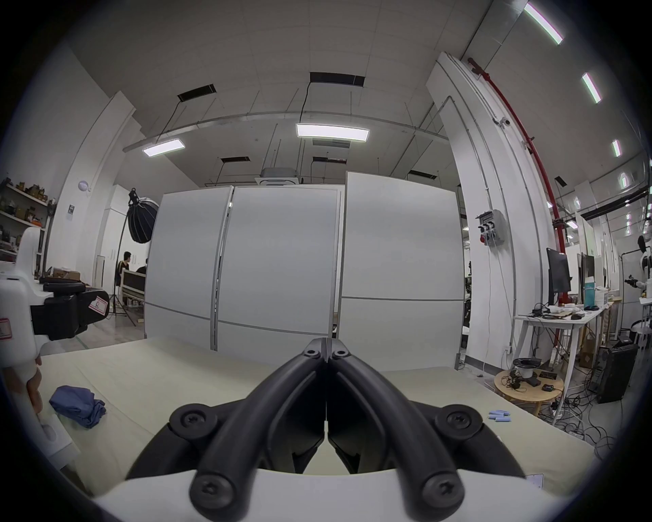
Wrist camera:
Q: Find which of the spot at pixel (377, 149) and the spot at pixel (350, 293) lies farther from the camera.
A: The spot at pixel (377, 149).
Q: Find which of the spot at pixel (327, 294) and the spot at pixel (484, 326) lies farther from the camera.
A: The spot at pixel (484, 326).
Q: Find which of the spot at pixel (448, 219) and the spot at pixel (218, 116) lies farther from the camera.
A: The spot at pixel (218, 116).
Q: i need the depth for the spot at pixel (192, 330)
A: 4.6 ft.
